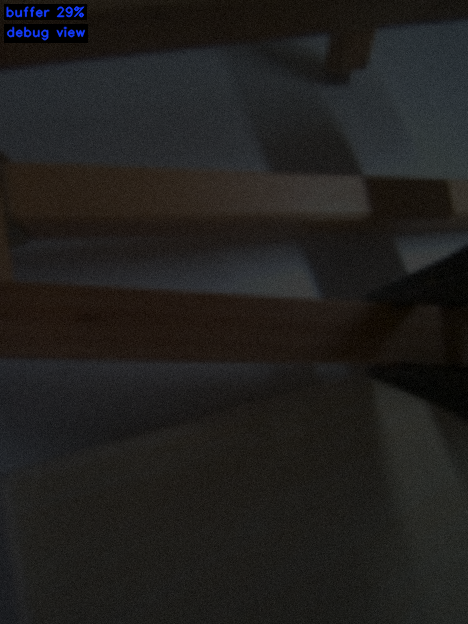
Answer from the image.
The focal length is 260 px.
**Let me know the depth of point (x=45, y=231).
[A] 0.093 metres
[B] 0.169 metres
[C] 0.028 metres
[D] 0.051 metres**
A

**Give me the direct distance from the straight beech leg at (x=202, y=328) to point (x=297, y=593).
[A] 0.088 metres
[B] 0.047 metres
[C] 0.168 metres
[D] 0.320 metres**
A

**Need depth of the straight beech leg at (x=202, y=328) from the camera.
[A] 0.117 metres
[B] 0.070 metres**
B

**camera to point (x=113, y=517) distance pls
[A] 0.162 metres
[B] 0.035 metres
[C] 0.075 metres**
C

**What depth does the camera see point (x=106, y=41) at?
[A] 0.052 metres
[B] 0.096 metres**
B

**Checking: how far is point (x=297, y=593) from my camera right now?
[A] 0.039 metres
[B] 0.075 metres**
B

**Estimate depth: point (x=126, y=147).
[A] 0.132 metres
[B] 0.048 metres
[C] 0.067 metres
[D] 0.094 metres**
A

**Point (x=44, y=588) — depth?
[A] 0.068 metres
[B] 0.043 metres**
A

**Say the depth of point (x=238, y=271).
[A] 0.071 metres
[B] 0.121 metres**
B

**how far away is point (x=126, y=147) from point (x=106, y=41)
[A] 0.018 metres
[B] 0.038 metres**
B

